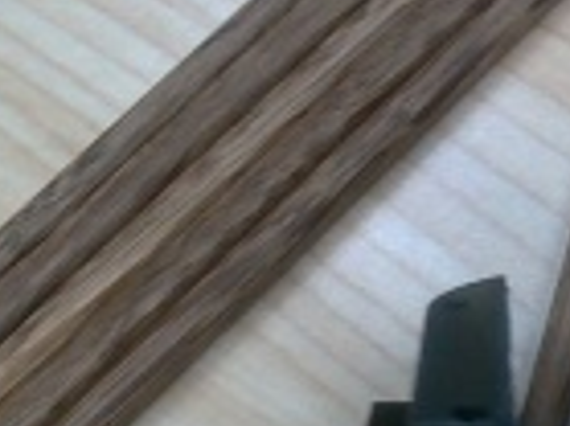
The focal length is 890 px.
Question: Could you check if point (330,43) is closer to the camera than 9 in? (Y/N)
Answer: Y

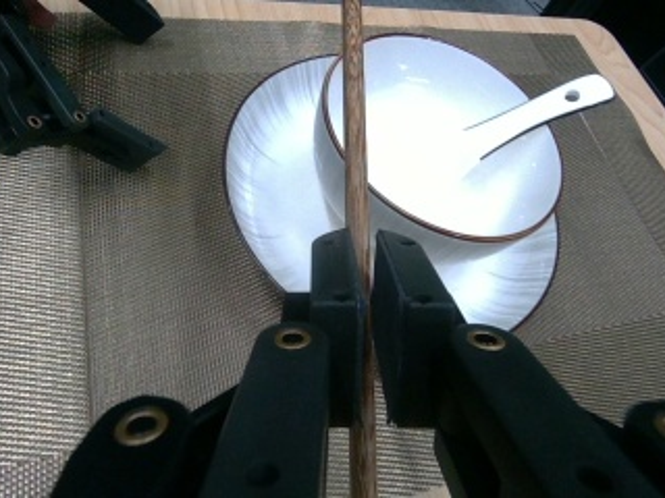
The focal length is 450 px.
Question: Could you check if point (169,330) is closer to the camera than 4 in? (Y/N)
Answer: N

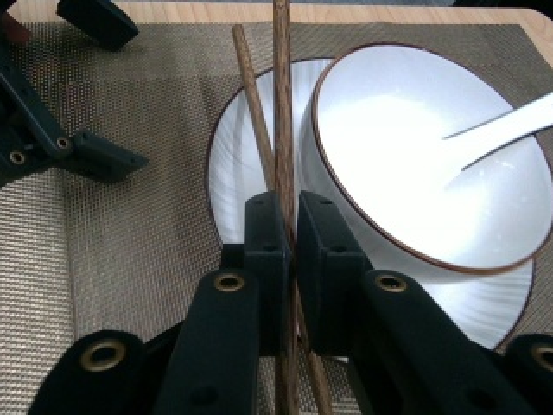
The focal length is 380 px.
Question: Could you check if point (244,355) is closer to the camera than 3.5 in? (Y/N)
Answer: Y

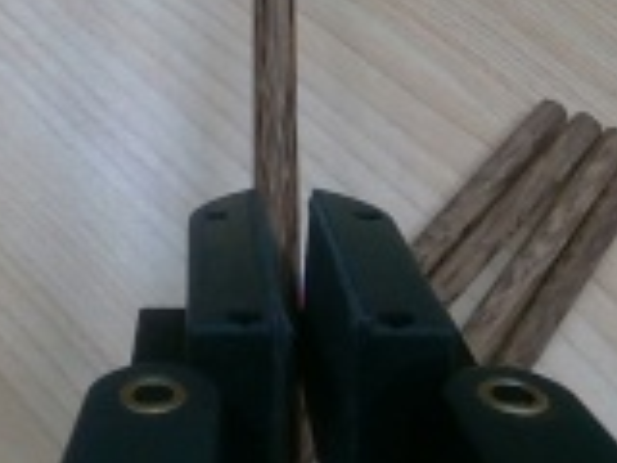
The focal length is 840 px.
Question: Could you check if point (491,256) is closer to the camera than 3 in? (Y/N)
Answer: N

